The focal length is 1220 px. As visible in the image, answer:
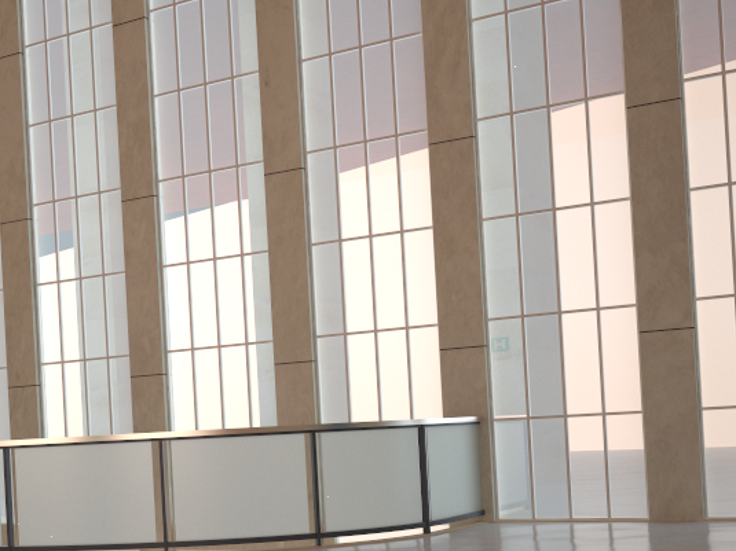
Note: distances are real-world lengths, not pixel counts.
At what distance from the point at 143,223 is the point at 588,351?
9.10 meters

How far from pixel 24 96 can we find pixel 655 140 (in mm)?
13148

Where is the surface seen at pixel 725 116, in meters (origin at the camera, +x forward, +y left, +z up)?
(19.38, -5.31, 2.33)

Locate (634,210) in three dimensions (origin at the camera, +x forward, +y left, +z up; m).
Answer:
(19.71, -4.10, 0.96)

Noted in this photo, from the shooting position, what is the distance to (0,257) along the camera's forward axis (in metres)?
25.7

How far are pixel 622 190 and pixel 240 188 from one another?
712 cm

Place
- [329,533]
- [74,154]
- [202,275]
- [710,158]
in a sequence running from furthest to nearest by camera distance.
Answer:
[74,154] → [202,275] → [710,158] → [329,533]

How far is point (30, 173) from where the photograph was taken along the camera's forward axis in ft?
83.5

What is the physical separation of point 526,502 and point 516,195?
16.6 ft

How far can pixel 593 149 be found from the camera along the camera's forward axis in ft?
66.5

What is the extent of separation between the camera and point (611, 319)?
19.9 m

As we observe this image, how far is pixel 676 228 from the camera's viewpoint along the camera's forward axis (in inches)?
764

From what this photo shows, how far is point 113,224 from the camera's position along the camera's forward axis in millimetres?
24402

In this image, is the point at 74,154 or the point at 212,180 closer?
the point at 212,180

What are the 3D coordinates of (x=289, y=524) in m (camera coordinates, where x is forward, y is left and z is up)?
(17.03, 1.10, -3.52)

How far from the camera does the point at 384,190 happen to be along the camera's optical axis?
71.5ft

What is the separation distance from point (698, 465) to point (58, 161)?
14034 millimetres

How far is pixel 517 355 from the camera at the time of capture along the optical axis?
20.5m

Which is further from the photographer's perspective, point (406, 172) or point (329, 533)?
point (406, 172)

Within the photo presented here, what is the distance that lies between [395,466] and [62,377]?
948 centimetres

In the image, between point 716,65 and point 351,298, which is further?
point 351,298

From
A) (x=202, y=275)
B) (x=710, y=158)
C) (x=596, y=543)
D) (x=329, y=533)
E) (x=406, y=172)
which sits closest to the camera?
(x=596, y=543)

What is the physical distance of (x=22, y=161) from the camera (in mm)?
25411
